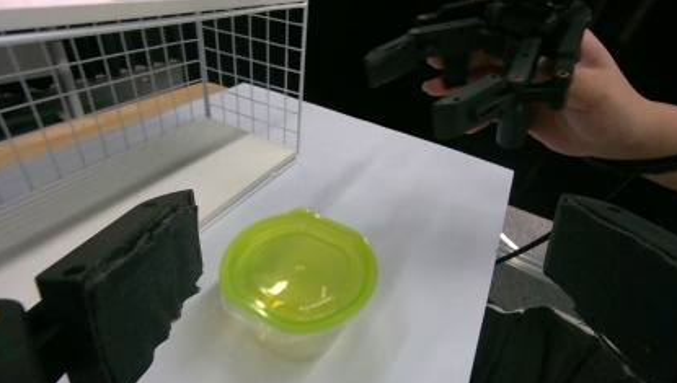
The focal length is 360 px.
### From where the camera stands, is point column 553, row 266 or point column 284, row 188 closer? Reply in plain English.
Checking point column 553, row 266 against point column 284, row 188, the one with less depth is point column 553, row 266.

### need distance point column 327, row 144 to point column 284, row 188
Reply in plain English.
Measured point to point, point column 327, row 144 and point column 284, row 188 are 5.0 inches apart.

### How far is point column 198, row 163 from where the picture was taken? Reply in plain English.
The picture puts point column 198, row 163 at a depth of 16.2 inches.

